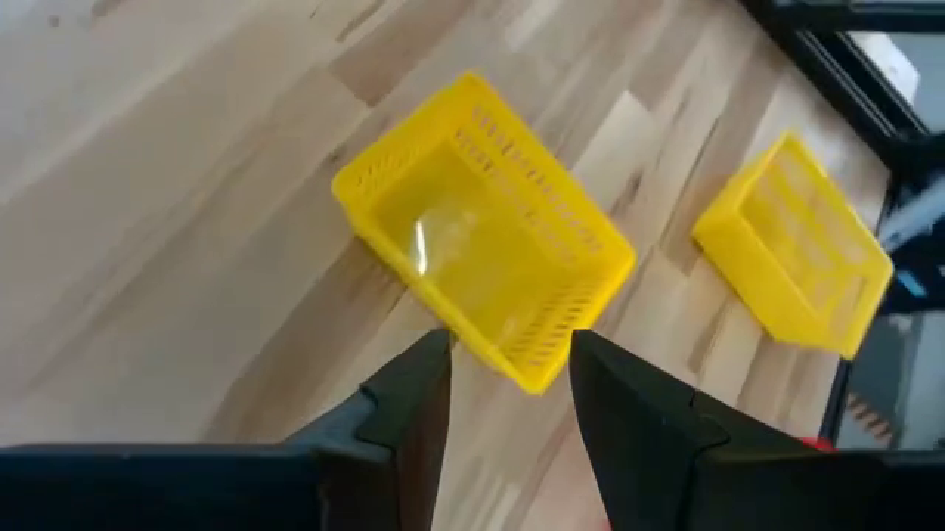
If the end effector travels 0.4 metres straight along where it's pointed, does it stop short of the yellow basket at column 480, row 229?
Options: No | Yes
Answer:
No
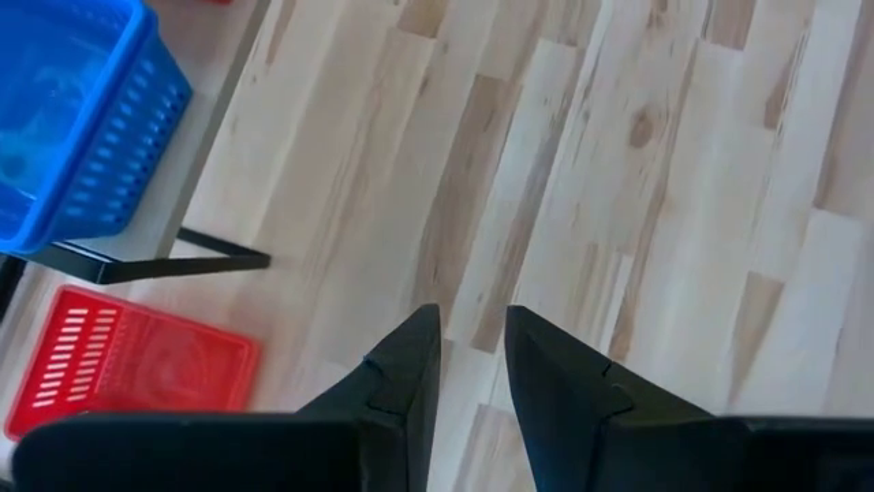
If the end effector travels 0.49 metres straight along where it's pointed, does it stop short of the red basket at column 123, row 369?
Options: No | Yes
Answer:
No
